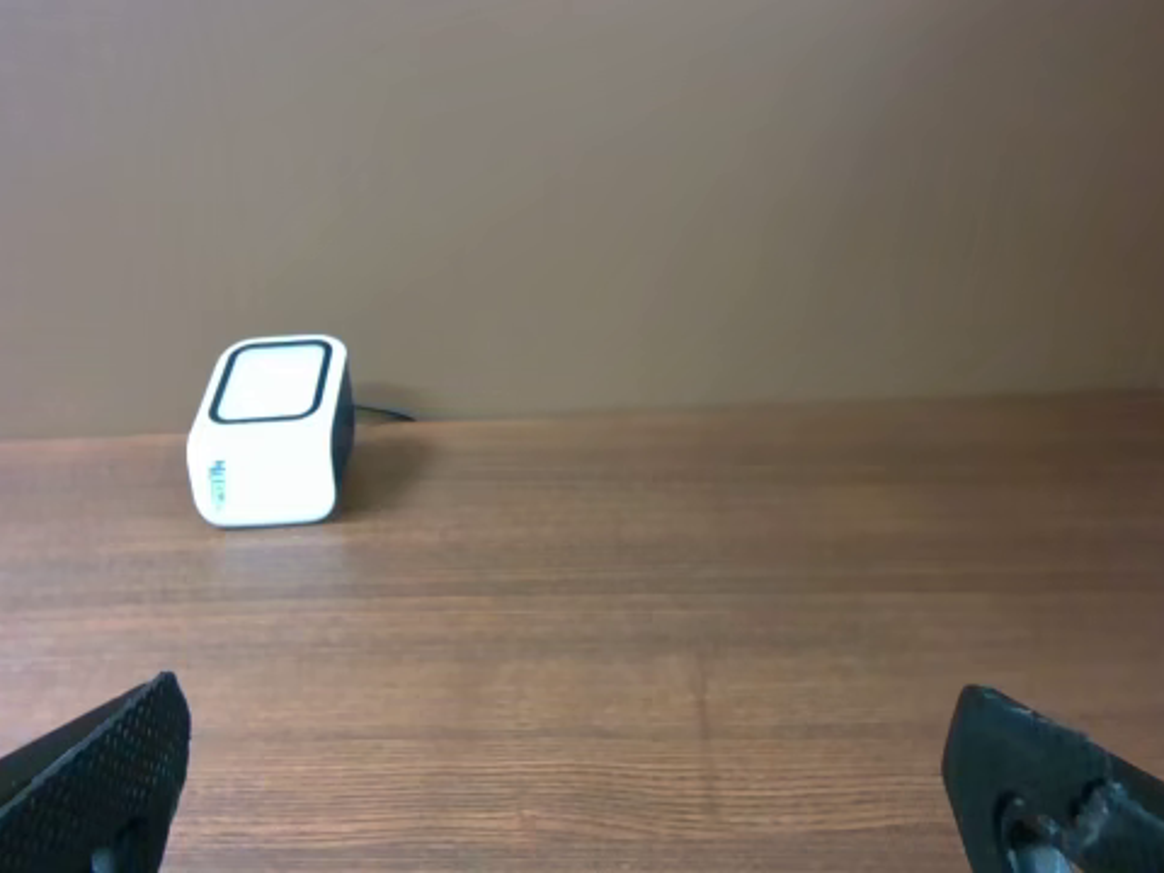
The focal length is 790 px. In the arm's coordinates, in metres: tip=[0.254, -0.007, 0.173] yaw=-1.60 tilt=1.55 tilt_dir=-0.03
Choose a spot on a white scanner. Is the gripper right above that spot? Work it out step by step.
White scanner: pixel (270, 432)
Spot straight below the gripper: below the image
Gap right in the image ~ -0.189 m
Gap up in the image ~ 0.362 m
Image right, in the arm's axes = (cos(yaw), sin(yaw)) = (cos(-1.60), sin(-1.60)) = (-0.029, -1.000)
Image up, in the arm's axes = (-sin(yaw), cos(yaw)) = (1.000, -0.029)
Move = gap right * image right + gap up * image up = -0.189 * (-0.029, -1.000) + 0.362 * (1.000, -0.029) = (0.367, 0.179) m
New position = tip + move = (0.254, -0.007) + (0.367, 0.179) = (0.621, 0.172) m
Distance to move = sqrt(0.367**2 + 0.179**2) = 0.408 m
Lined up (within 0.02 m)? 0.408 >= 0.02, so no
